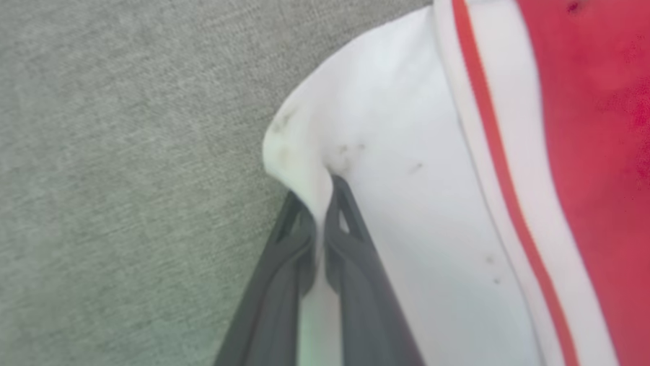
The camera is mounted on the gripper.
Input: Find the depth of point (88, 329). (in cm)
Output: ~10.3 centimeters
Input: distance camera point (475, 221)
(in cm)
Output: ~9.7 centimeters
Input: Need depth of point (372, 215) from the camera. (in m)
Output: ~0.097 meters
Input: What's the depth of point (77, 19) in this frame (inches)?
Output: ~4.0 inches
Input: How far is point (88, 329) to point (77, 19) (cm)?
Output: ~9.1 centimeters
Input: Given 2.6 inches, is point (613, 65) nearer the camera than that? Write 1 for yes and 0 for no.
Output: 0
